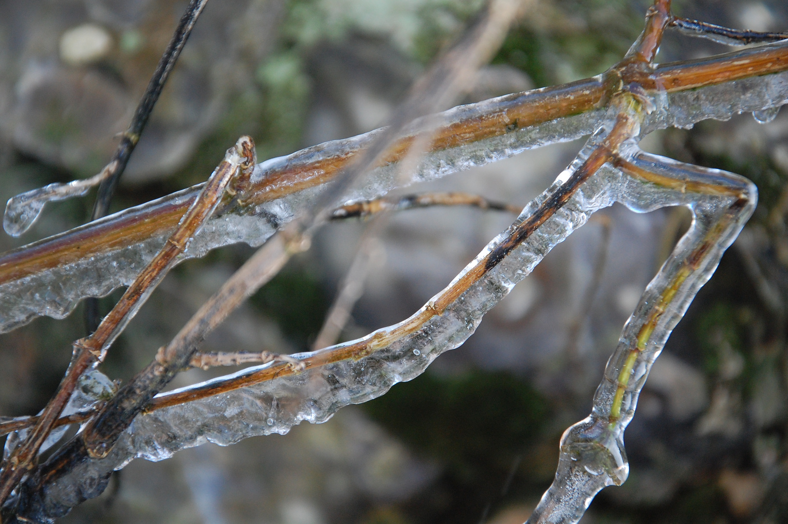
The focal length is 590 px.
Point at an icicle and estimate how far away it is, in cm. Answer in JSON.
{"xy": [645, 325], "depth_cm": 10.1}
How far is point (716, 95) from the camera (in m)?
0.10
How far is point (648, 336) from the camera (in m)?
0.10
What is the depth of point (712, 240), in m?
0.10
